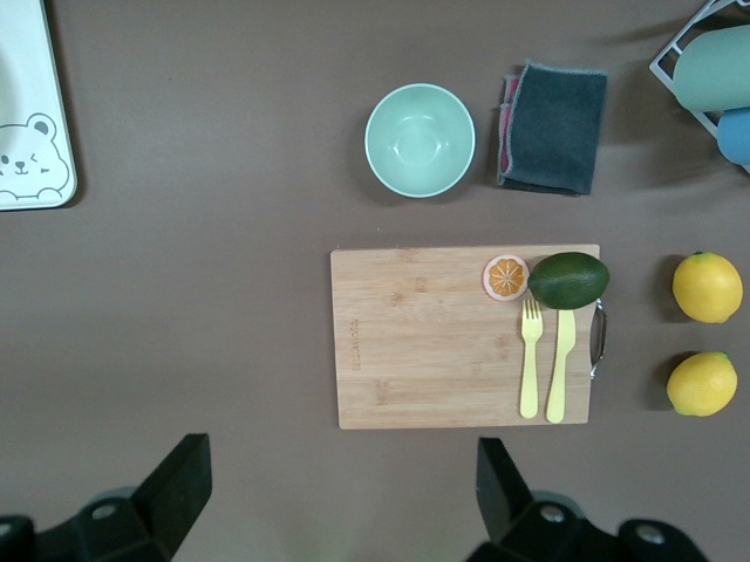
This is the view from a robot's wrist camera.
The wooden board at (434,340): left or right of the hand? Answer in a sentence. The wooden board at (434,340) lies to the gripper's right.
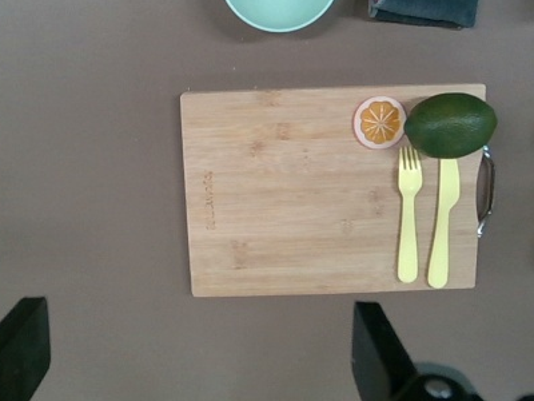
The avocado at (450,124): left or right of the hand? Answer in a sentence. The avocado at (450,124) lies to the gripper's right.
